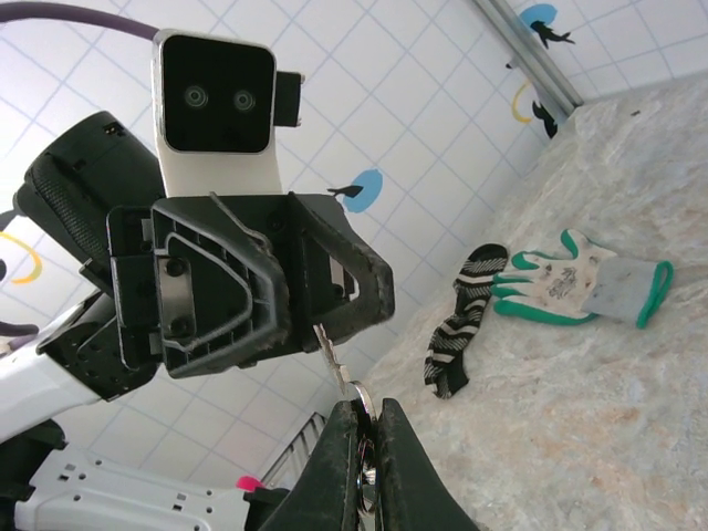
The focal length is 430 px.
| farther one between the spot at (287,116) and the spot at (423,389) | The spot at (423,389) |
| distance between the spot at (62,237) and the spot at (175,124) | 12.4 centimeters |
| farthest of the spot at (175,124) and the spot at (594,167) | The spot at (594,167) |
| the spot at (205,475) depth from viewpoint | 74.6 centimeters |
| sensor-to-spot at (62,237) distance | 23.7 centimeters |
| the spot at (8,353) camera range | 30.9 centimeters |
